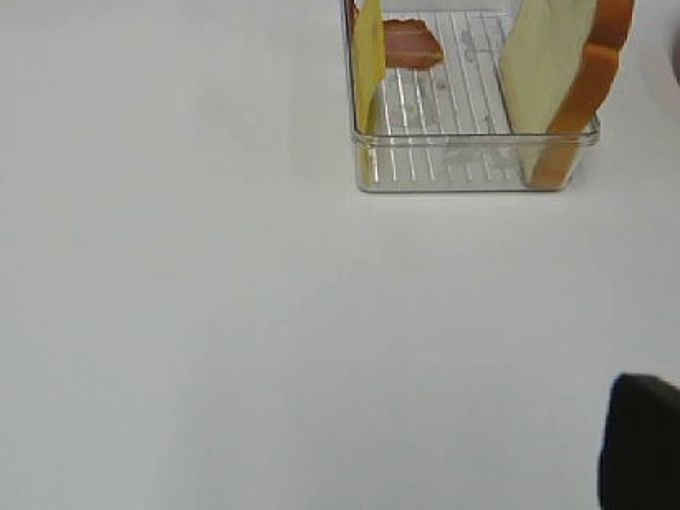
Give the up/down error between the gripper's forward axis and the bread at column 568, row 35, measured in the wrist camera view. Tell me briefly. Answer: Just 1.1 cm up.
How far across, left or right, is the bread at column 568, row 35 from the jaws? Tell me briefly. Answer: Probably 15.5 cm right.
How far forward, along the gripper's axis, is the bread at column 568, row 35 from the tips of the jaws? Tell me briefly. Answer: 33.2 cm ahead.
